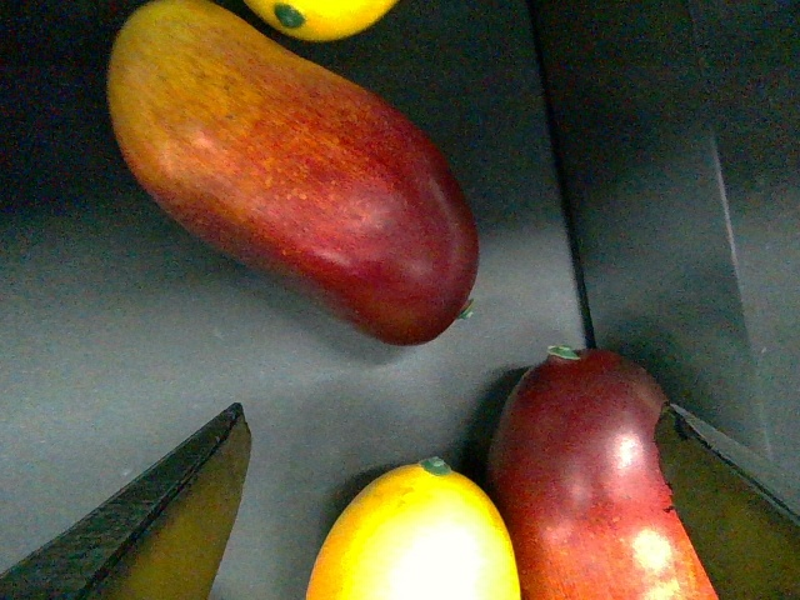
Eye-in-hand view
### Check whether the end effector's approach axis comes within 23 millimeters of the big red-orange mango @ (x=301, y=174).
no

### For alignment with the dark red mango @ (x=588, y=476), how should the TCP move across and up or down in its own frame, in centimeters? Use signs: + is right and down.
(+4.1, +3.4)

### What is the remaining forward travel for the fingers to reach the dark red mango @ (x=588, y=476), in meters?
0.014

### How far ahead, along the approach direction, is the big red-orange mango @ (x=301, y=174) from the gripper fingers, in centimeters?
4.3

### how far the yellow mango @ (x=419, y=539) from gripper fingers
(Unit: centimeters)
4.0

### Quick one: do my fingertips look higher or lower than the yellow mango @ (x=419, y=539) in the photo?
higher

